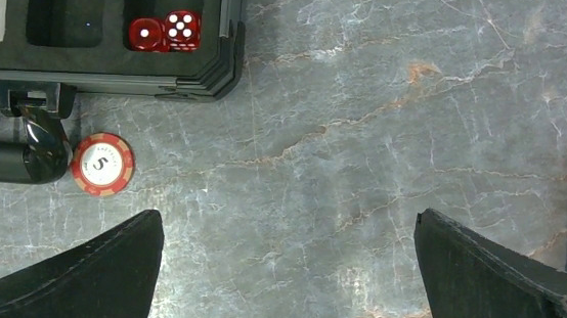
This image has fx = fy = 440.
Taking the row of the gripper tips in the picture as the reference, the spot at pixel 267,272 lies below it.
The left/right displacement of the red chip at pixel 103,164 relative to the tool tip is 11.7 cm to the left.
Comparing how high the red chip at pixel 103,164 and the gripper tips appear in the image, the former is higher.
